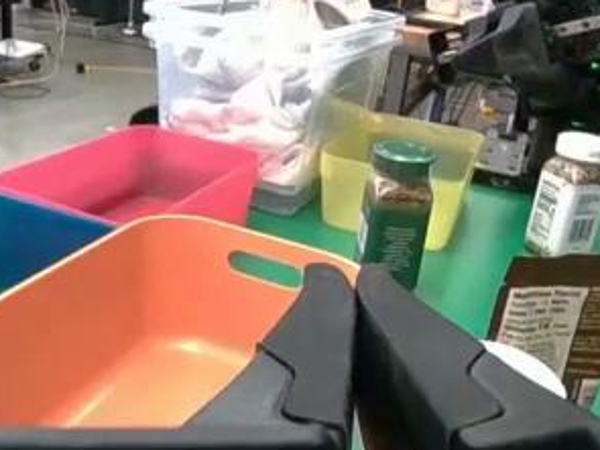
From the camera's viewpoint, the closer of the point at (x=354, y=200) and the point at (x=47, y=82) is the point at (x=354, y=200).
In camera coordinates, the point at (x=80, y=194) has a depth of 53 cm.
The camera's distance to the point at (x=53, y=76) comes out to 346 cm.
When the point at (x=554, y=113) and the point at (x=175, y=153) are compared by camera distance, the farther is the point at (x=554, y=113).
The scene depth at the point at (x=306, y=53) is 56 cm.
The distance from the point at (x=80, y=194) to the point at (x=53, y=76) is 324 cm.
